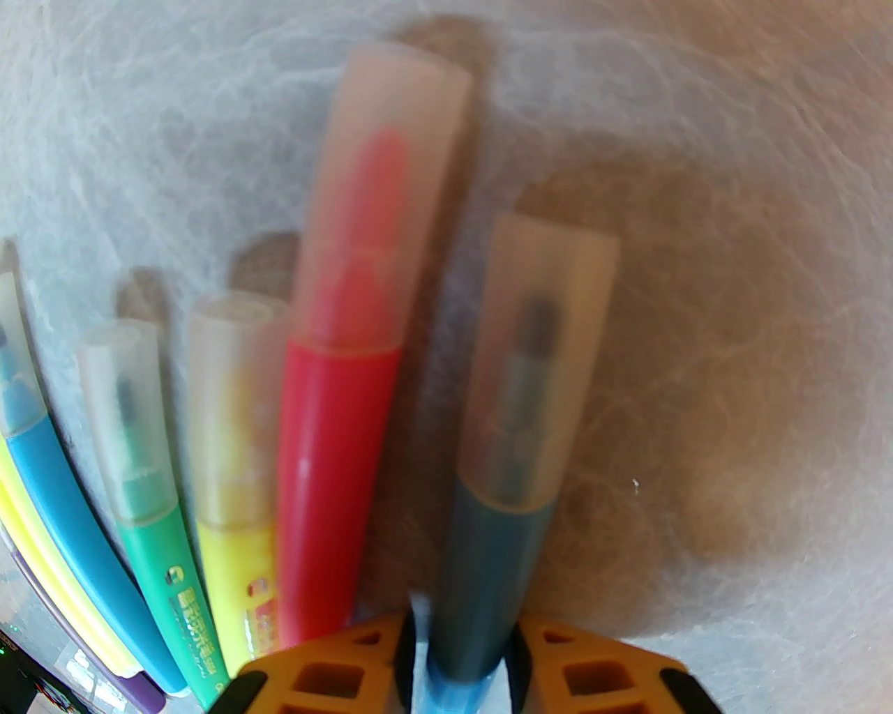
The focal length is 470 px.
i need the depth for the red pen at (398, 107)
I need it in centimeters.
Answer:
approx. 4.8 centimeters
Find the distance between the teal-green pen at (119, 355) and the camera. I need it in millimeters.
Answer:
approx. 62 millimeters
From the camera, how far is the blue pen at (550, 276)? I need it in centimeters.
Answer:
approx. 5.3 centimeters
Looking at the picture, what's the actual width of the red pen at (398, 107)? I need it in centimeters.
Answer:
approx. 1.5 centimeters
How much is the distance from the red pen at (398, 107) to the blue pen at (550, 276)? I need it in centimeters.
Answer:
approx. 2.7 centimeters
